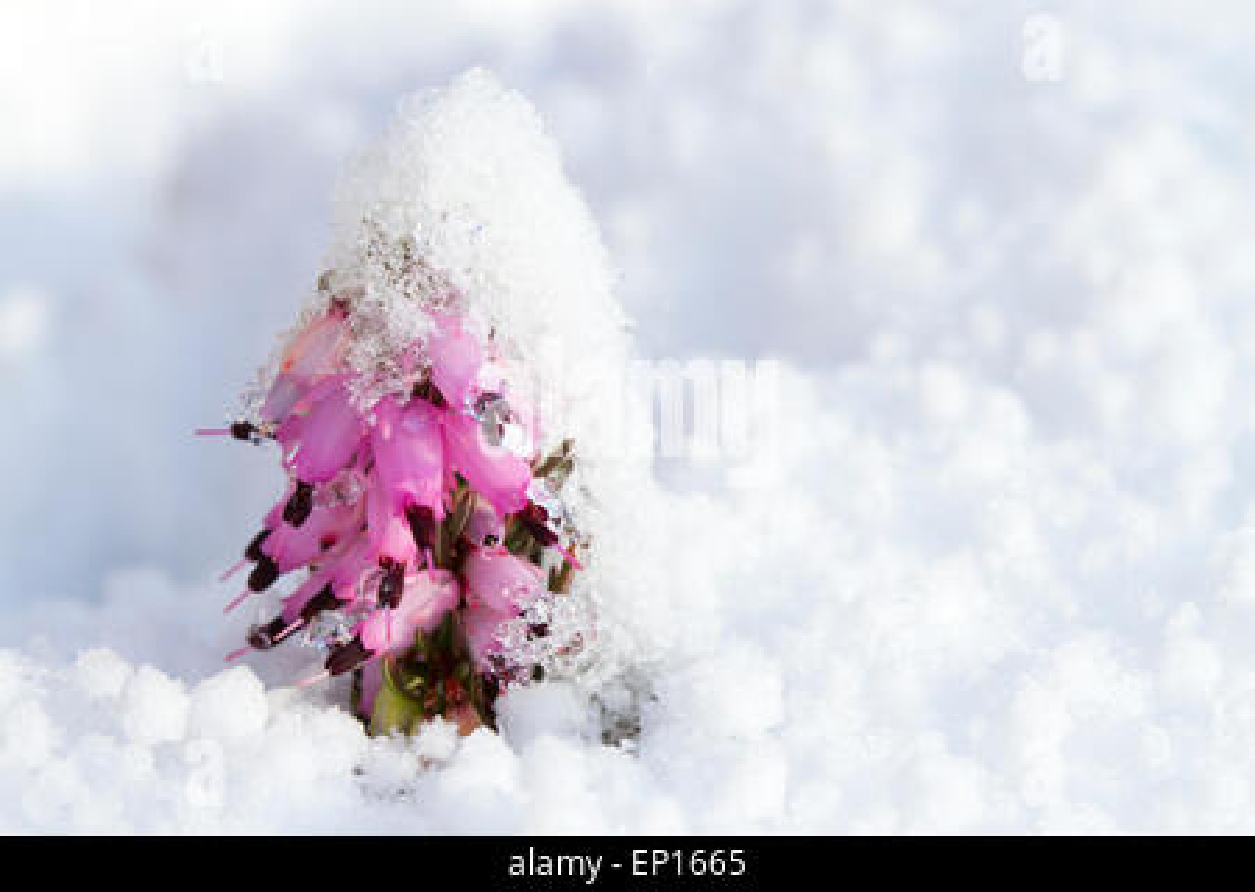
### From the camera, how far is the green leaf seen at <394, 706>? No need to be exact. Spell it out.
Eleven centimetres

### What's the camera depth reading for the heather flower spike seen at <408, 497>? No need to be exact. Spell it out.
Ten centimetres

